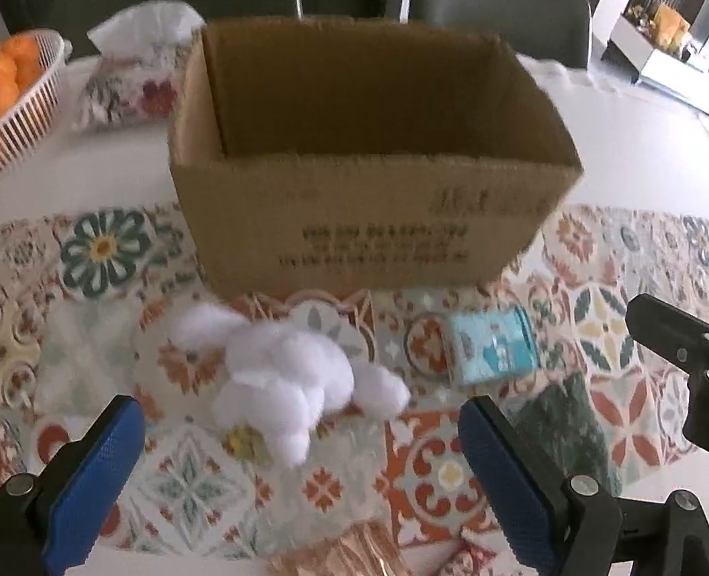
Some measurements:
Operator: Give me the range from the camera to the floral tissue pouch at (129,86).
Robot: 34.2 centimetres
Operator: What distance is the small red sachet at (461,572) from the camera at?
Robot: 22.5 centimetres
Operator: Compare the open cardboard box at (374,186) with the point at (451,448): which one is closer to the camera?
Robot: the open cardboard box at (374,186)
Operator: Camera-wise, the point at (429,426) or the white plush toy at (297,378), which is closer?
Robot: the white plush toy at (297,378)
